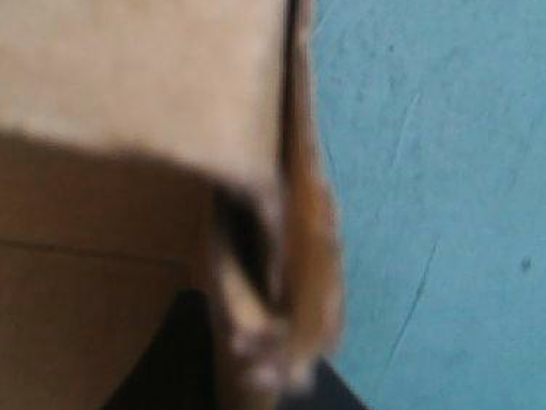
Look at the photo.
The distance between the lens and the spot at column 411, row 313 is 24.7 cm.
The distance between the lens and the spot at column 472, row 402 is 25.0 cm.
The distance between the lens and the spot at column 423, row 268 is 24.7 cm.
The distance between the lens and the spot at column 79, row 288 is 21.5 cm.
